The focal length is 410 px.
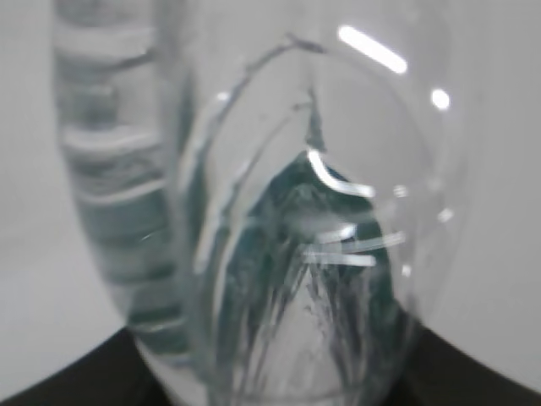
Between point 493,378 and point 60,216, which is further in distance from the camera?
point 60,216

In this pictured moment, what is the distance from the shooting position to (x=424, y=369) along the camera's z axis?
0.222ft

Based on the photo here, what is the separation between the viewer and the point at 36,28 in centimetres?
23.7

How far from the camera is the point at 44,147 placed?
0.822ft

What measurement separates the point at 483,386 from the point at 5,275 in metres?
0.253

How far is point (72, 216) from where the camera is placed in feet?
0.917

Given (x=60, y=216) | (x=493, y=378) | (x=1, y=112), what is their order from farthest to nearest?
(x=60, y=216) → (x=1, y=112) → (x=493, y=378)

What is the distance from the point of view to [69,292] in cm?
28.6

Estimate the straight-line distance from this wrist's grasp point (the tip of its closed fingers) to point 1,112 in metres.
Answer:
0.186

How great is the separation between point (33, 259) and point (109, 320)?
0.331 feet

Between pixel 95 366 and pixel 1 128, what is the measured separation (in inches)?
7.93

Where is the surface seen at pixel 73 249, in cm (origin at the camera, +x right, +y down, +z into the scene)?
(-13.5, 4.2, 28.4)

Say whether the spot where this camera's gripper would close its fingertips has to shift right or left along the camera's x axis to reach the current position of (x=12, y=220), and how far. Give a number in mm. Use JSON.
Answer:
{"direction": "left", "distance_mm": 146}

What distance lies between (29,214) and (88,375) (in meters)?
0.214

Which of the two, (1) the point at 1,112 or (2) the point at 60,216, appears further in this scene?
(2) the point at 60,216

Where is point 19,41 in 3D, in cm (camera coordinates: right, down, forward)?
(-13.7, -7.9, 22.6)

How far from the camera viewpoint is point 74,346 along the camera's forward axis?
29.6 centimetres

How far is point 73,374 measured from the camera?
0.067 meters

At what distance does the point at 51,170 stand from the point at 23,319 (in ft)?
0.298

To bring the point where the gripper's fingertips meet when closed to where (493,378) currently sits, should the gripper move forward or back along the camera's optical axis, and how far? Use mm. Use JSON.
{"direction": "back", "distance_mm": 56}

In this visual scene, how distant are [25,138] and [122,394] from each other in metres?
0.221

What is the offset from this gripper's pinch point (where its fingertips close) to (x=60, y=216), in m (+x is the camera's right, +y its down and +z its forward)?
(-0.136, -0.007, 0.148)

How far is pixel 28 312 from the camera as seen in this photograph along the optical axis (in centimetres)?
25.4

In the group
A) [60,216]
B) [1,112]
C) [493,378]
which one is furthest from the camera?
[60,216]

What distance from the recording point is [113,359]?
0.072 meters

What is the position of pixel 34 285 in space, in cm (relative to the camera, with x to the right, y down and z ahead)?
(-14.6, 6.0, 25.6)
